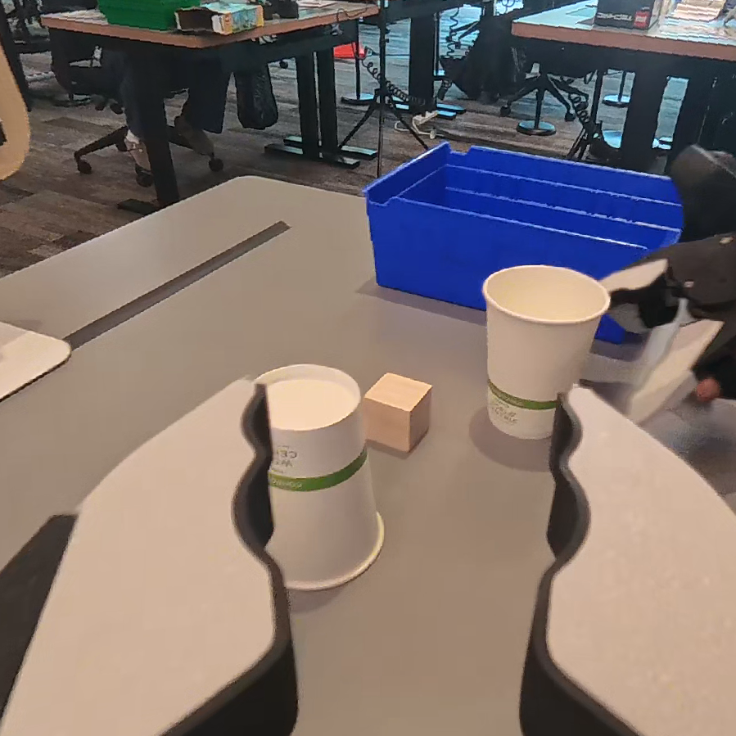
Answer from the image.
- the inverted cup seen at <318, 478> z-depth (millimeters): 352
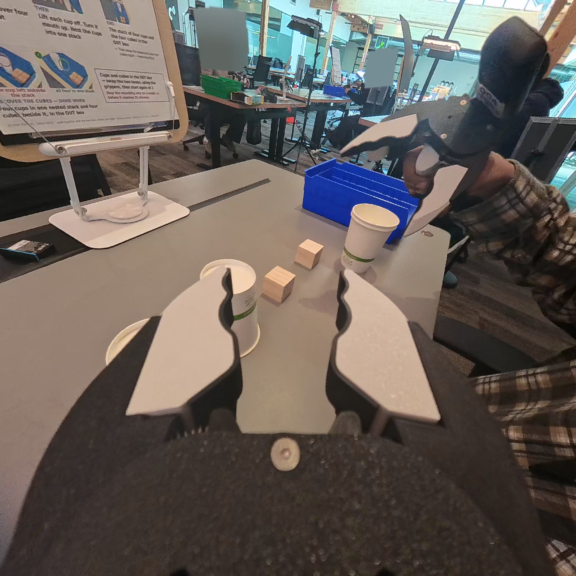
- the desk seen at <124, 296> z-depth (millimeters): 369
